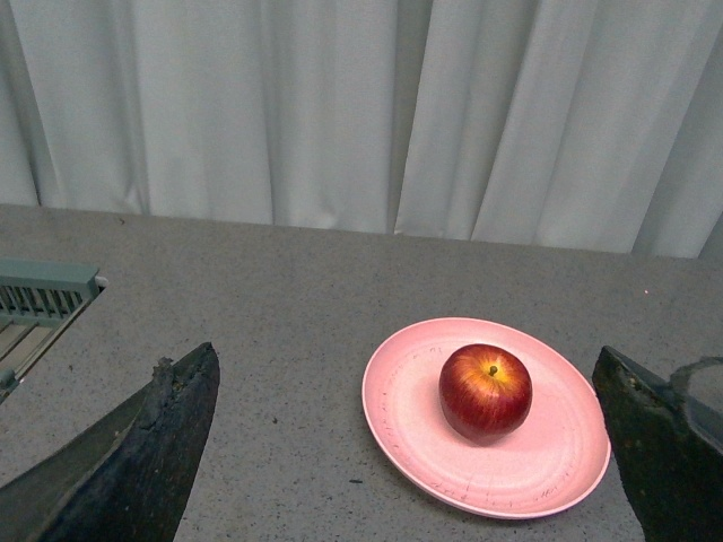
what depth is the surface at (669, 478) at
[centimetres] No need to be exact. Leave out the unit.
8
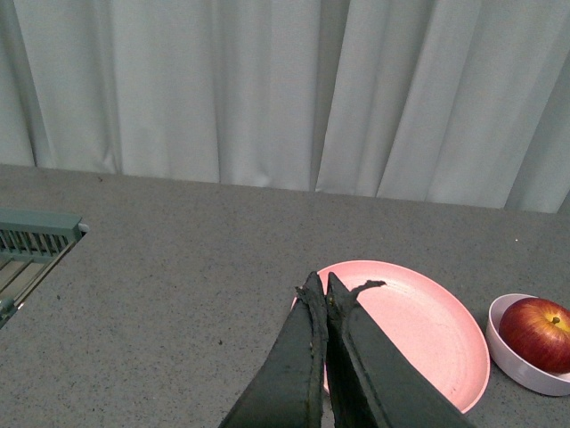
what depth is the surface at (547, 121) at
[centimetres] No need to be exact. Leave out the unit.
65
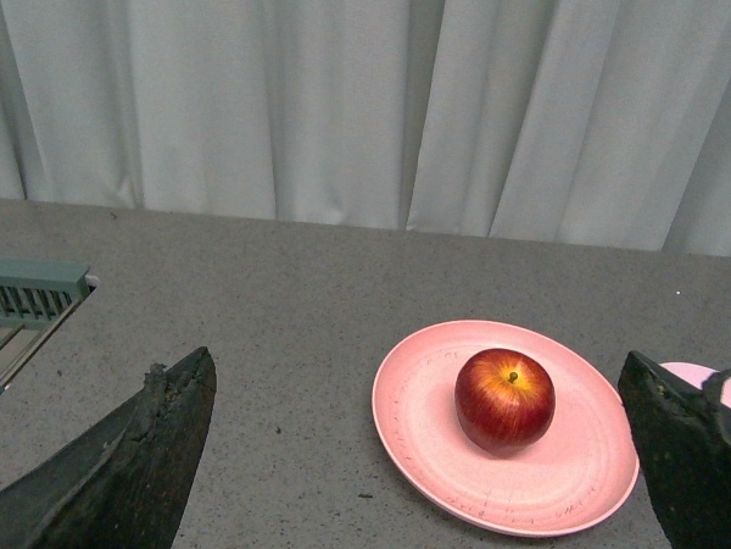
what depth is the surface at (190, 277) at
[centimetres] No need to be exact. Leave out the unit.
60
